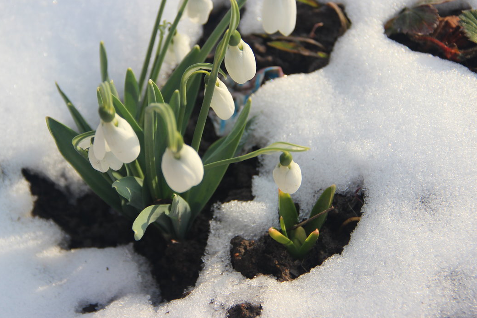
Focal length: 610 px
Who's farther from the camera here, the green flower stem at 215,73 or the small green sprout at 303,229?
=> The small green sprout.
teleop here, will the green leaf at 219,171 fit between the pads at 2.5 centimetres open?
=> Yes.
Estimate the camera's range to the white snowdrop petal at 287,8. (Unit: cm) Roughly is fine.
=> 24 centimetres.
